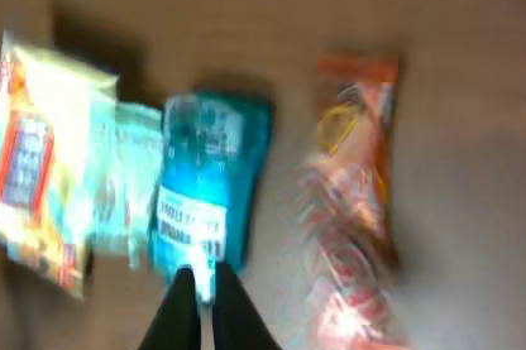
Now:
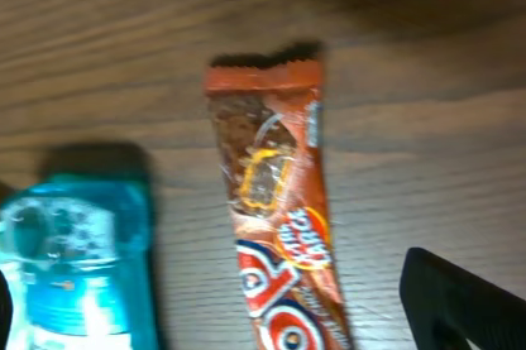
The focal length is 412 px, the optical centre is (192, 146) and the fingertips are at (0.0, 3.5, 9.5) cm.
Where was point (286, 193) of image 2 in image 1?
[353, 143]
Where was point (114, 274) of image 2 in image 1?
[232, 162]
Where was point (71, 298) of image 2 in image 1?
[196, 171]
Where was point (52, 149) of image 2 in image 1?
[206, 70]
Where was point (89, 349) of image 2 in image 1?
[195, 210]
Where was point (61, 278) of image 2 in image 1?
[194, 156]
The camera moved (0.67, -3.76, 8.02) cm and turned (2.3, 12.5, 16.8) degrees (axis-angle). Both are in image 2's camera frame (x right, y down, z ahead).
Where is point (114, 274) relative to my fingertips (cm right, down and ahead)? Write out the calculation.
Match in image 1: (232, 162)
Lens distortion: small
Corrected for the turn = (232, 162) rotated by (-2.3, -12.5, -16.8) degrees = (148, 179)
Parallax in y = 179 - 274 = -95 px
Pixels from centre = 179 - 146 = 33 px
Depth = (focal length * move down - pixels from centre * move ahead) / parallax = (412 * (-3.76) - 33 * 8.02) / (-95) = (-1549.12 - 264.66) / (-95) = -1813.78 / (-95) = 19.1 cm
Right of the camera = (x - centre x) * depth / focal length = (114 - 192) * 19.1 / 412 = -3.6 cm
Down from the camera = (y - centre y) * depth / focal length = (274 - 146) * 19.1 / 412 = 5.9 cm
Offset = (right, down, depth) - fingertips = (-3.6, 5.9, 19.1) - (0.0, 3.5, 9.5) = (-3.6, 2.4, 9.6) cm
Between the fingers? no
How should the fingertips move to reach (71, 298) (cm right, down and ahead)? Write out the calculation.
Match in image 1: (196, 171)
Lens distortion: small
Corrected for the turn = (196, 171) rotated by (-2.3, -12.5, -16.8) degrees = (116, 199)
Parallax in y = 199 - 298 = -99 px
Pixels from centre = 199 - 146 = 53 px
Depth = (focal length * move down - pixels from centre * move ahead) / parallax = (412 * (-3.76) - 53 * 8.02) / (-99) = (-1549.12 - 425.06) / (-99) = -1974.18 / (-99) = 19.9 cm
Right of the camera = (x - centre x) * depth / focal length = (71 - 192) * 19.9 / 412 = -5.8 cm
Down from the camera = (y - centre y) * depth / focal length = (298 - 146) * 19.9 / 412 = 7.3 cm
Offset = (right, down, depth) - fingertips = (-5.8, 7.3, 19.9) - (0.0, 3.5, 9.5) = (-5.8, 3.8, 10.4) cm
Between the fingers? no
